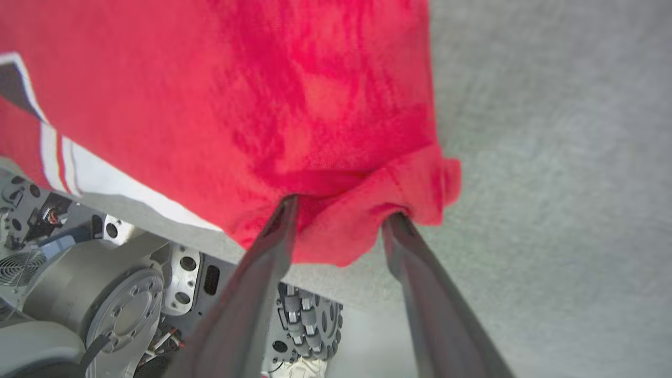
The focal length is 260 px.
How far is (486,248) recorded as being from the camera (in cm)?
11.5

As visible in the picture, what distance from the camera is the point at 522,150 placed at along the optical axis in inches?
3.99

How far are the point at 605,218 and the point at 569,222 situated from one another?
0.012 meters

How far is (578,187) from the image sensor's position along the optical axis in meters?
0.100

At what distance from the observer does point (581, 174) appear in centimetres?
9.8

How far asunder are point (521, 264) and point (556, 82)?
78 millimetres

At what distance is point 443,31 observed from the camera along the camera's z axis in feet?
0.304

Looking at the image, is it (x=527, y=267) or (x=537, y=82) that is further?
(x=527, y=267)

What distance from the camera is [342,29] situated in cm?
8.6

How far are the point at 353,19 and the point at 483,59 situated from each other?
0.050 meters

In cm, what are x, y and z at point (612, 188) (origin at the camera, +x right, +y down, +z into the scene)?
(10.7, 0.0, 9.3)

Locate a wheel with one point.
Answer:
(309, 321)

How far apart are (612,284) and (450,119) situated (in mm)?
102

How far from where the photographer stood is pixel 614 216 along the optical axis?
0.316 feet

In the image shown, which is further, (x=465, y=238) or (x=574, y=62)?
(x=465, y=238)

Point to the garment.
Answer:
(340, 230)

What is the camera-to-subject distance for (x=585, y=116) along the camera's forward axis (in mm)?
89

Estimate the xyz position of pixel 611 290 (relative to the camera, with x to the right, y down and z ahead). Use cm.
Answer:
(12.2, 4.5, 10.5)

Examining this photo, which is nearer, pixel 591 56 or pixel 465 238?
pixel 591 56
